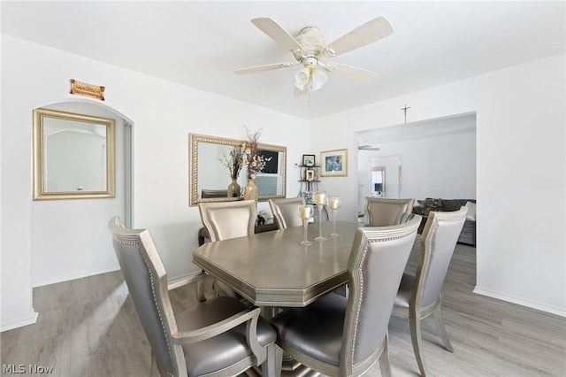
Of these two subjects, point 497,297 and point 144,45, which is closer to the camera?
point 144,45

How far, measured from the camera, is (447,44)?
211 centimetres

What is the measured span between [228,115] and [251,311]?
3.01 metres

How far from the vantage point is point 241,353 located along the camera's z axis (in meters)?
1.09

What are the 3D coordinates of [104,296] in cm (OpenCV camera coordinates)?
(-196, 119, 258)

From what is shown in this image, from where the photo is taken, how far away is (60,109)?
2.98m

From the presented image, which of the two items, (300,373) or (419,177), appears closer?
(300,373)

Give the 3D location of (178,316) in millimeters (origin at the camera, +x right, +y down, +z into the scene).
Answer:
(-580, 708, 1299)

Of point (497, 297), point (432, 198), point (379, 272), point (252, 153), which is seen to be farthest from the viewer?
point (432, 198)

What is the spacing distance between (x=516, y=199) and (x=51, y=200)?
540cm

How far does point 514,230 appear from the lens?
8.29ft

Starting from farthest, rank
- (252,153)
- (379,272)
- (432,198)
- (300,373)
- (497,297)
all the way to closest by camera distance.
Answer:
(432,198) > (252,153) > (497,297) > (300,373) > (379,272)

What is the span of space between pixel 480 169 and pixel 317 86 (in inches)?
89.3

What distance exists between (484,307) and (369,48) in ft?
9.15

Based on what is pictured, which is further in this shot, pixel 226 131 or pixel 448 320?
pixel 226 131

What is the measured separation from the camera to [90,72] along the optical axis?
237 cm

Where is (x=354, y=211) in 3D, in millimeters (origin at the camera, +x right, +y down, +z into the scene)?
(1249, 411, 4117)

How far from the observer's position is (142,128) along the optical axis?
271 cm

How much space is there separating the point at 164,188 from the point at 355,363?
2.70 meters

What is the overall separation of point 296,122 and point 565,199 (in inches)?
142

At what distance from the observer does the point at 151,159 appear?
9.18 feet

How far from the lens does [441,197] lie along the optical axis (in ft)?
20.6

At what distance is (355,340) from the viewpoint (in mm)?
994
